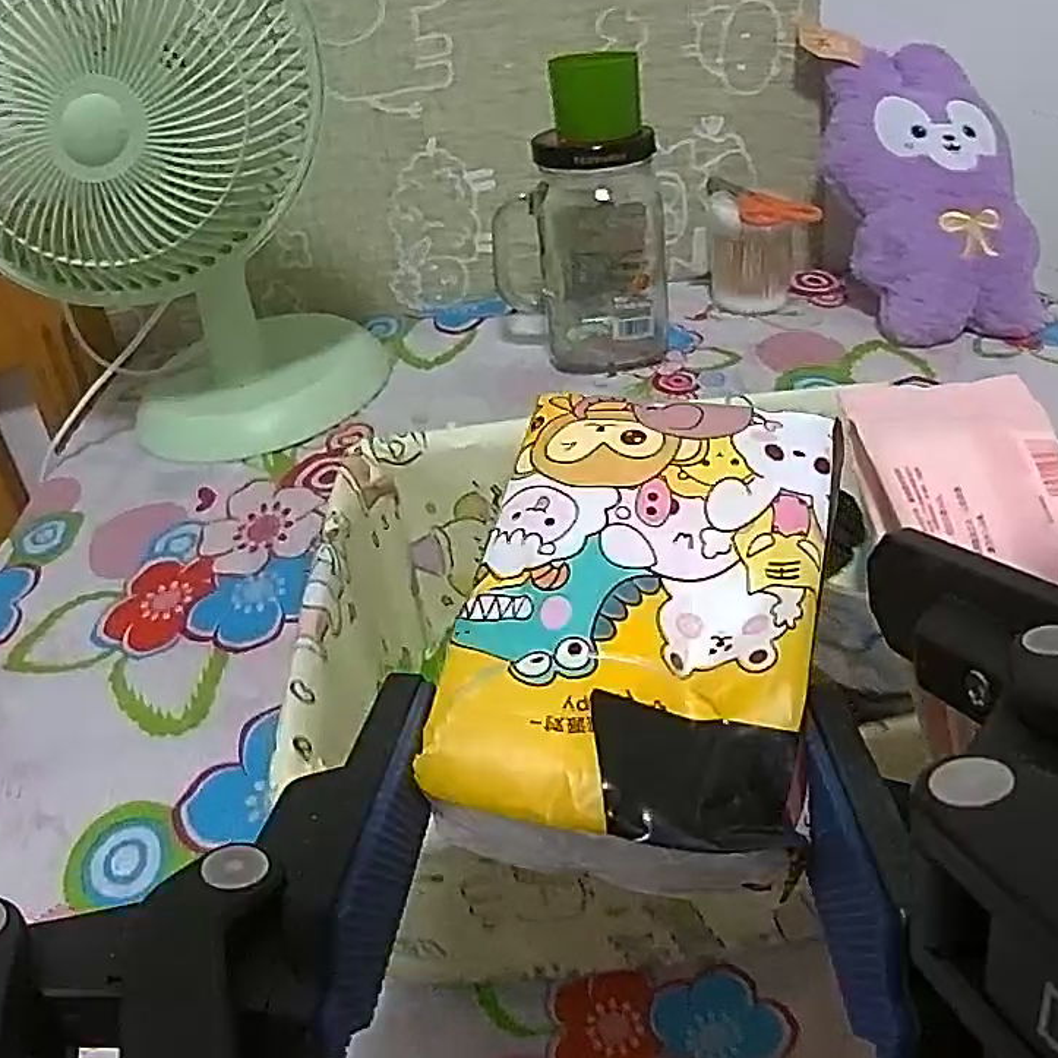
Operator: What is the distance between the camera and the green desk fan at [120, 73]? Round it.
Robot: 13 inches.
Operator: In the real world, how wide is the yellow cartoon-printed tissue pack at [656, 536]? Round it.
Robot: 2 inches.
Operator: So how far is the purple plush toy at [948, 250] from the green desk fan at [120, 73]? Round it.
Robot: 19 inches.
Operator: Of the yellow cartoon-printed tissue pack at [656, 536] and the purple plush toy at [948, 250], which sits deeper in the scene?
Robot: The purple plush toy.
